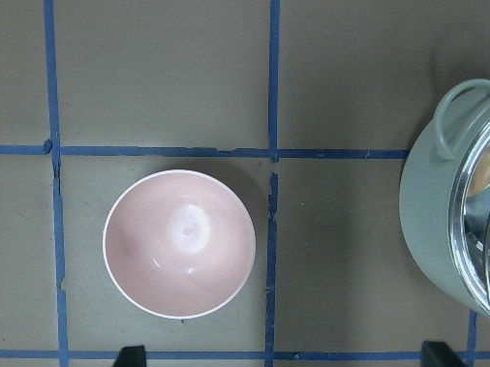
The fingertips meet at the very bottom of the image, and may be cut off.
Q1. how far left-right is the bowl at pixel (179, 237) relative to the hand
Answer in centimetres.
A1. left 8.6

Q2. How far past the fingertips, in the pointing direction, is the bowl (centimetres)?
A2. 33.6

